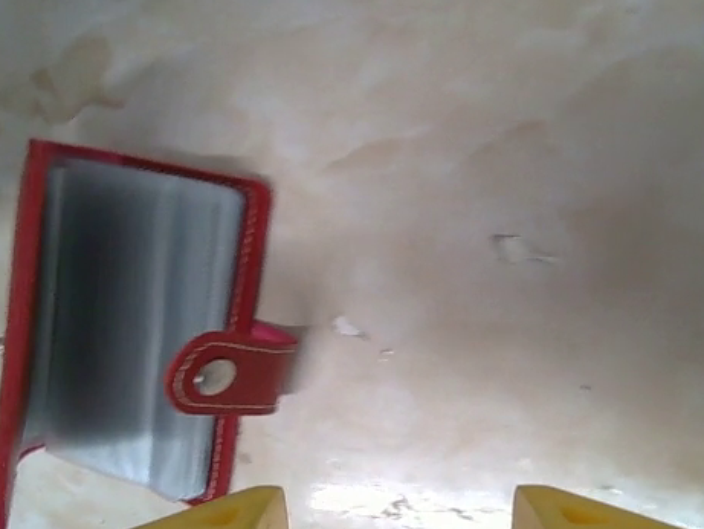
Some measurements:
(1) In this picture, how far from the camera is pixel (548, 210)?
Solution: Depth: 14.1 cm.
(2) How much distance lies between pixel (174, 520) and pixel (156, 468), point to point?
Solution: Close to 12.6 cm.
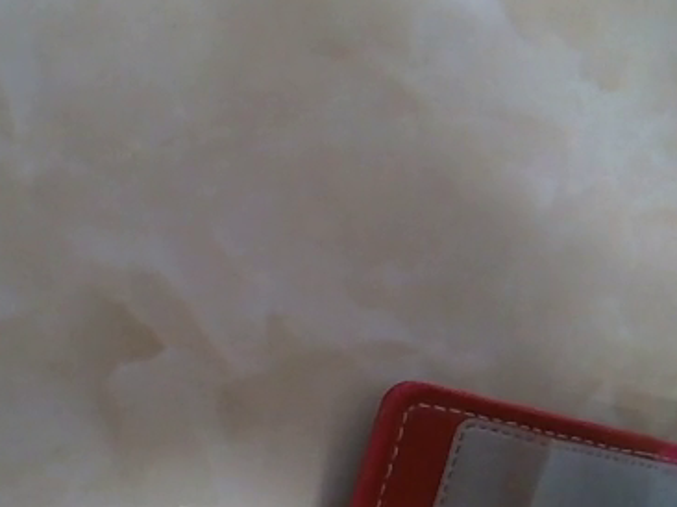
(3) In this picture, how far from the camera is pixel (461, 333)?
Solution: Depth: 12.5 cm.
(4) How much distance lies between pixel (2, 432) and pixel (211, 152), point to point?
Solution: Close to 4.9 cm.
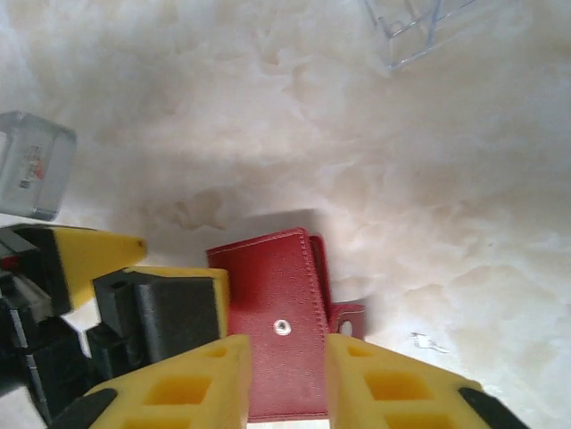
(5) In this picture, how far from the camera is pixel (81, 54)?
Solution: Depth: 29.7 cm.
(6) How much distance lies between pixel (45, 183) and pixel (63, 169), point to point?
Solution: Close to 0.9 cm.
